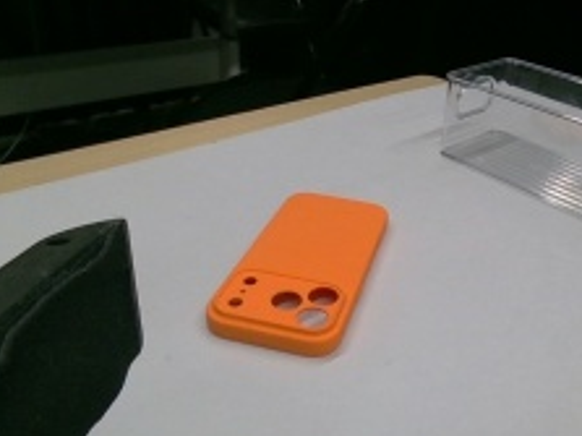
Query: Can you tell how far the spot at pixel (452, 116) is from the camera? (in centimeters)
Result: 48 centimeters.
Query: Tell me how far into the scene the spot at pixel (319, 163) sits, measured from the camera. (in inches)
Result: 19 inches.
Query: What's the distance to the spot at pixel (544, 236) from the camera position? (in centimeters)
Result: 39 centimeters.
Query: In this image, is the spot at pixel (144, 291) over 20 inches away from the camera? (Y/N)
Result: N.
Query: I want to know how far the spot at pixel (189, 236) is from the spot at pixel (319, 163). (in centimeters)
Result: 15 centimeters.
